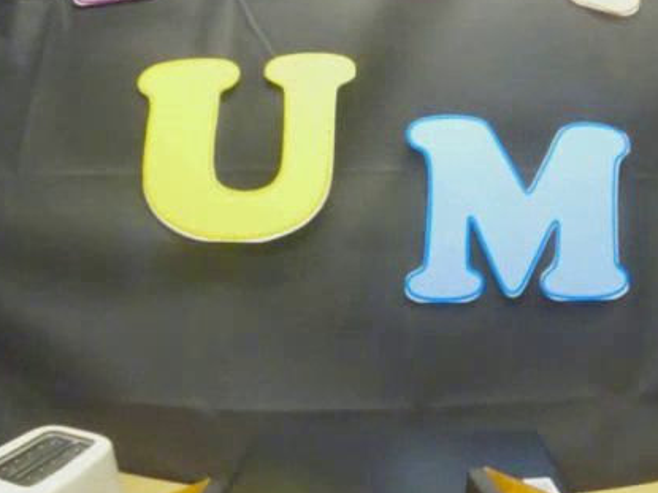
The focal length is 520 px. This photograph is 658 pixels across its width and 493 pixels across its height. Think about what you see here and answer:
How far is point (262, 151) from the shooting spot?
0.753 meters

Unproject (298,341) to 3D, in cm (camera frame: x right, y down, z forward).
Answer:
(-4.4, 15.8, 72.9)

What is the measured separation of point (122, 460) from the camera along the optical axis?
0.736 metres

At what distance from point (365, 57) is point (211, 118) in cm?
26.1

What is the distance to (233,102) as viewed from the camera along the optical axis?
754 millimetres

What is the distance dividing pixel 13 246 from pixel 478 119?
791mm

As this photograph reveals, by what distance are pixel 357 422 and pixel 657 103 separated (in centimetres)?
77.5

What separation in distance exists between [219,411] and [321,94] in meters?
0.569

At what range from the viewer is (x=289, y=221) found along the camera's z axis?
73.0cm

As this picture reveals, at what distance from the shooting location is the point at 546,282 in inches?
28.09

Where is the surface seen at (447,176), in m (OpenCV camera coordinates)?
(0.174, -0.117, 0.724)

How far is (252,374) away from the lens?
28.72 inches

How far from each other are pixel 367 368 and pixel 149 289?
354 mm

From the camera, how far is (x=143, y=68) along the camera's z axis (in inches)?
29.70

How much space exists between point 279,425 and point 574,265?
19.79 inches

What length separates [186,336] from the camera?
0.733 metres

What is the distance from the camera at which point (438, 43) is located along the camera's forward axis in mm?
730

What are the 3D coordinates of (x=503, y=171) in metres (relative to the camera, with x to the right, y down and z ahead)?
(0.260, -0.127, 0.718)
